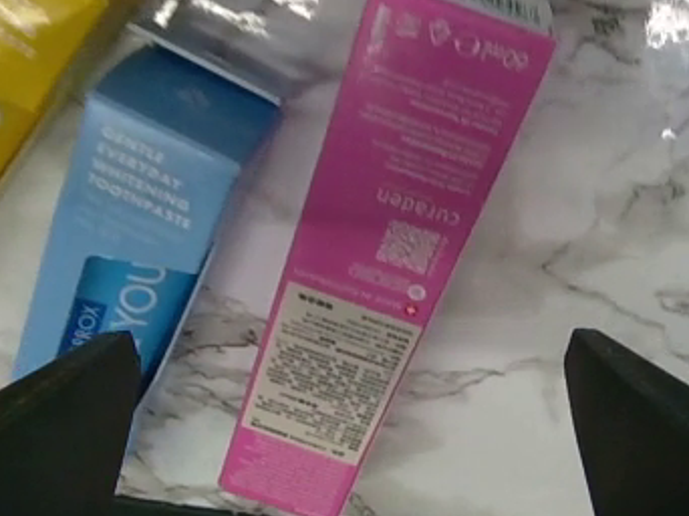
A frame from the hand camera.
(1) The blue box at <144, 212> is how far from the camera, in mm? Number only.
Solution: 184
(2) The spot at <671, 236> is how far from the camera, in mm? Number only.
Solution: 199
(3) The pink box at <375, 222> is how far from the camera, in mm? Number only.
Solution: 174
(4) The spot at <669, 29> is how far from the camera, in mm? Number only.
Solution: 171
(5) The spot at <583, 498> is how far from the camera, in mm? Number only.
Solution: 258
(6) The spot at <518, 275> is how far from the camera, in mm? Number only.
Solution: 214
